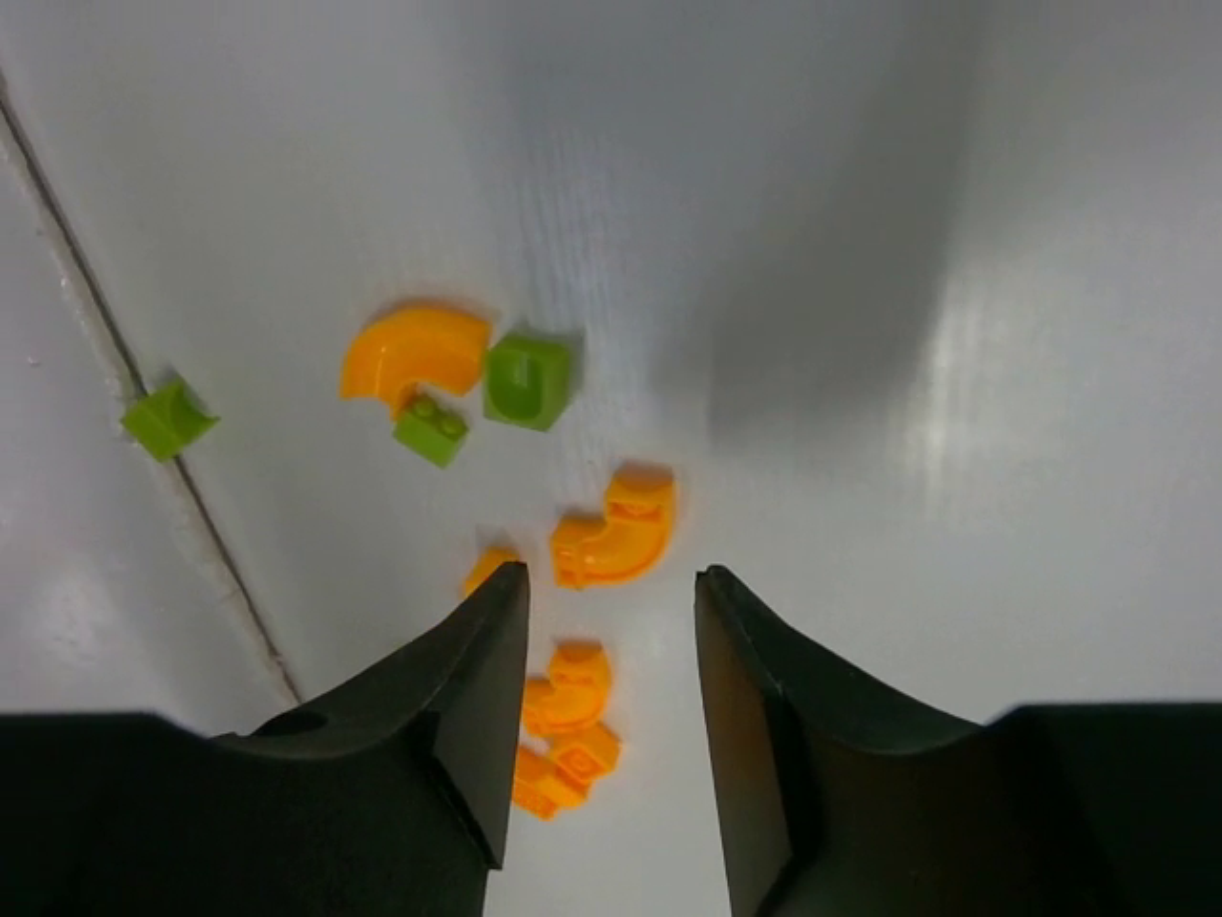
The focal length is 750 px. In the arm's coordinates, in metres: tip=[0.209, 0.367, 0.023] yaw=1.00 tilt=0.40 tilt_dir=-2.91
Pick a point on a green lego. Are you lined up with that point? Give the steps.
Green lego: at (163, 421)
Where the gripper would land: (659, 471)
Offset right in the image ≈ -0.140 m
Offset up in the image ≈ -0.003 m
Image right, in the arm's axes = (cos(yaw), sin(yaw)) = (cos(1.00), sin(1.00)) = (0.540, 0.841)
Image up, in the arm's axes = (-sin(yaw), cos(yaw)) = (-0.841, 0.540)
Move = offset right × image right + offset up × image up = -0.140 × (0.540, 0.841) + (-0.003) × (-0.841, 0.540) = (-0.073, -0.119) m
Target = tip + move = (0.209, 0.367) + (-0.073, -0.119) = (0.136, 0.248) m
Length of the move = √((-0.073)² + (-0.119)²) = 0.140 m
Lined up (within 0.02 m)? 0.140 ≥ 0.02, so no
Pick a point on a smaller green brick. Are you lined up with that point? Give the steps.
Smaller green brick: at (430, 430)
Where the gripper would land: (659, 471)
Offset right in the image ≈ -0.058 m
Offset up in the image ≈ 0.005 m
Image right, in the arm's axes = (cos(yaw), sin(yaw)) = (cos(1.00), sin(1.00)) = (0.540, 0.841)
Image up, in the arm's axes = (-sin(yaw), cos(yaw)) = (-0.841, 0.540)
Move = offset right × image right + offset up × image up = -0.058 × (0.540, 0.841) + 0.005 × (-0.841, 0.540) = (-0.036, -0.046) m
Target = tip + move = (0.209, 0.367) + (-0.036, -0.046) = (0.173, 0.321) m
Length of the move = √((-0.036)² + (-0.046)²) = 0.058 m
Lined up (within 0.02 m)? 0.058 ≥ 0.02, so no
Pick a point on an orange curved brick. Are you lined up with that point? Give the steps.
Orange curved brick: at (426, 342)
Where the gripper would land: (659, 471)
Offset right in the image ≈ -0.055 m
Offset up in the image ≈ 0.028 m
Image right, in the arm's axes = (cos(yaw), sin(yaw)) = (cos(1.00), sin(1.00)) = (0.540, 0.841)
Image up, in the arm's axes = (-sin(yaw), cos(yaw)) = (-0.841, 0.540)
Move = offset right × image right + offset up × image up = -0.055 × (0.540, 0.841) + 0.028 × (-0.841, 0.540) = (-0.053, -0.031) m
Target = tip + move = (0.209, 0.367) + (-0.053, -0.031) = (0.156, 0.336) m
Length of the move = √((-0.053)² + (-0.031)²) = 0.061 m
Lined up (within 0.02 m)? 0.061 ≥ 0.02, so no
